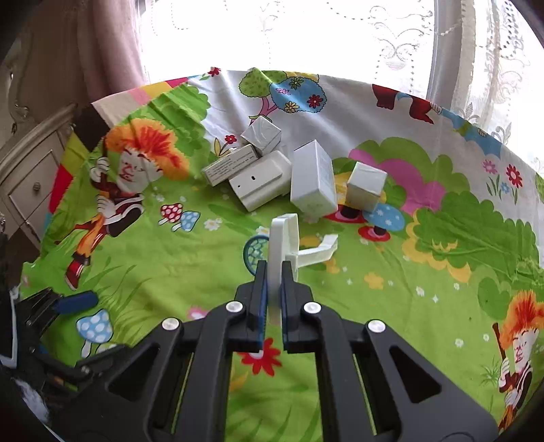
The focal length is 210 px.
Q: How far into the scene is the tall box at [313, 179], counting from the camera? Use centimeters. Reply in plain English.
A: 22.3 centimetres or so.
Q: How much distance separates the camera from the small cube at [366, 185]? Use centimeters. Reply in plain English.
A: Somewhere near 21.2 centimetres.
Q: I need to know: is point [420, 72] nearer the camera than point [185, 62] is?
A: yes
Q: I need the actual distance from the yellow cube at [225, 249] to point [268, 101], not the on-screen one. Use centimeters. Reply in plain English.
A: I can't tell, because I don't see any yellow cube.
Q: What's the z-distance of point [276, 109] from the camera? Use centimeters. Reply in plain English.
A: The camera is 31.3 centimetres from point [276, 109].
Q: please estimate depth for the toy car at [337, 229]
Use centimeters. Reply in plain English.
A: I don't see a toy car.
